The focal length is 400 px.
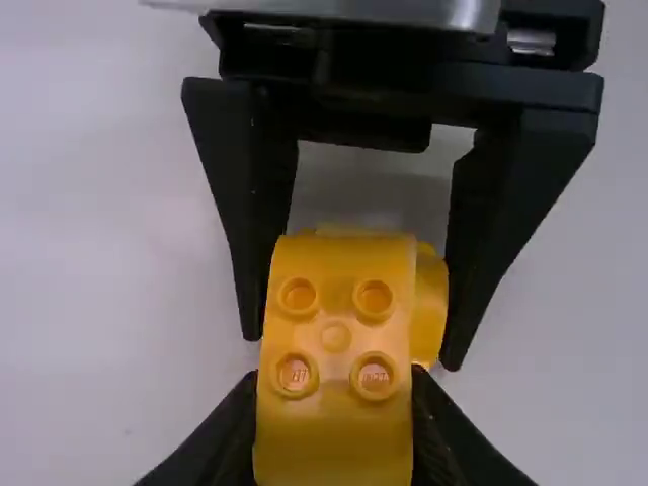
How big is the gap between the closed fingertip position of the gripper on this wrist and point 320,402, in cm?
1.6

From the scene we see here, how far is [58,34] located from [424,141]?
0.665 feet

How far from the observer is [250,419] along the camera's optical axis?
0.247 ft

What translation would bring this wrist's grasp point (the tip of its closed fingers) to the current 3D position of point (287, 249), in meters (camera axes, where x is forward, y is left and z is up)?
(0.000, 0.011, 0.034)

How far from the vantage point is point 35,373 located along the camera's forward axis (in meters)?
0.13

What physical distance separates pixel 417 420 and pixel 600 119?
176 millimetres

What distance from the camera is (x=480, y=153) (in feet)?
0.33

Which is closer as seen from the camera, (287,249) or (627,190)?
(287,249)

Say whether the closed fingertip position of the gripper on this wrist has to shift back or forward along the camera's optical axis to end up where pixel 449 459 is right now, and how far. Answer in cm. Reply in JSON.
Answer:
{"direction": "back", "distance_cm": 3.6}

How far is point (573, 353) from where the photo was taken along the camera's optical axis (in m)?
0.14

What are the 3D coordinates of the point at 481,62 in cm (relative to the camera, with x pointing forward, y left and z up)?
(8.4, -3.2, 4.0)

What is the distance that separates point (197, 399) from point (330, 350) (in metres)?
0.07

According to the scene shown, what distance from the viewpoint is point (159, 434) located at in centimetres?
12.6

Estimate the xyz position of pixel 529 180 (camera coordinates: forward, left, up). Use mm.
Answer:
(90, -45, 15)

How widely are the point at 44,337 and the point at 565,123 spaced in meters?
0.17

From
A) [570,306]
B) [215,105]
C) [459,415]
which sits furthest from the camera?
[570,306]

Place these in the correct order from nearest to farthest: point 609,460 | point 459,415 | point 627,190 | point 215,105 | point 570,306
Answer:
point 459,415, point 215,105, point 609,460, point 570,306, point 627,190

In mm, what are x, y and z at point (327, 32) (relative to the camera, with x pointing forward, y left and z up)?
(86, 1, 47)

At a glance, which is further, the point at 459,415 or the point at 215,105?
the point at 215,105

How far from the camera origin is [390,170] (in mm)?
168

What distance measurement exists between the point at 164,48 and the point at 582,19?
0.19 meters

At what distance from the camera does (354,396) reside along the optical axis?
0.261 feet

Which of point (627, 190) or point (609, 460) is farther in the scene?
point (627, 190)

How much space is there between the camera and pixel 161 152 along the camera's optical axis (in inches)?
6.75

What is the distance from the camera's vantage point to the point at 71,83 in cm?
18.8

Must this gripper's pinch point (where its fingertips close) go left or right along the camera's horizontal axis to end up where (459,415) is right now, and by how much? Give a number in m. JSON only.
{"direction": "right", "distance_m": 0.022}

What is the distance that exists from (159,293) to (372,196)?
9.0 centimetres
